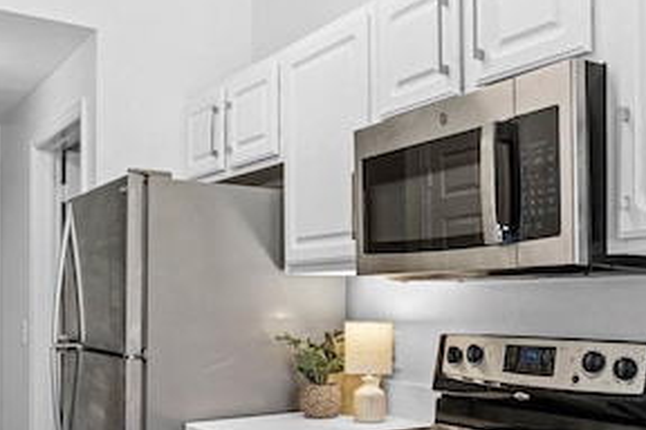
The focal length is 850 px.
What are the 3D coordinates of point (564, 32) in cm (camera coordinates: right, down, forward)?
(48, -36, 169)

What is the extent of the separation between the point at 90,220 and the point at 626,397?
178cm

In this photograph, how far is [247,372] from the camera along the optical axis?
2617 mm

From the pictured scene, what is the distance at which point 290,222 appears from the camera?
259cm

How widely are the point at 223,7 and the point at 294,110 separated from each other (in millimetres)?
1201

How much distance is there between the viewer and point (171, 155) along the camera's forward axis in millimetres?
3426

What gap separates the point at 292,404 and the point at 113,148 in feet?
4.18

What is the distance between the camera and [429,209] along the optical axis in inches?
76.5

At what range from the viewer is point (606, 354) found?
72.2 inches

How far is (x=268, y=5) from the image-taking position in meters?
3.58

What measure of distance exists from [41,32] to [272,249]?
1418 mm

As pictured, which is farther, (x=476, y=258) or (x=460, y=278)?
(x=460, y=278)

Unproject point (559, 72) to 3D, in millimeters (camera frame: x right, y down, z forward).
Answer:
(446, -266, 1612)

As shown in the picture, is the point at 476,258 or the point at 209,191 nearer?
the point at 476,258

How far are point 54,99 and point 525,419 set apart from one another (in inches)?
109

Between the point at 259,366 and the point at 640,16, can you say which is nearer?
the point at 640,16

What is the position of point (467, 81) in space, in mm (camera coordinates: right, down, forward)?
(328, -298, 1939)

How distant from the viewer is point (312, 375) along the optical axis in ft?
8.73

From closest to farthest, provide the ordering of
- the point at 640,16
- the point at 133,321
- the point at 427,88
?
the point at 640,16 → the point at 427,88 → the point at 133,321

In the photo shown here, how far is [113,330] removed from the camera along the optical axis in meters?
2.55

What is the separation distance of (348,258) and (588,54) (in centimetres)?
92

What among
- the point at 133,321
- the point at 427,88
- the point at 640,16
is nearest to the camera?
the point at 640,16

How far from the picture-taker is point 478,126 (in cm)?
180
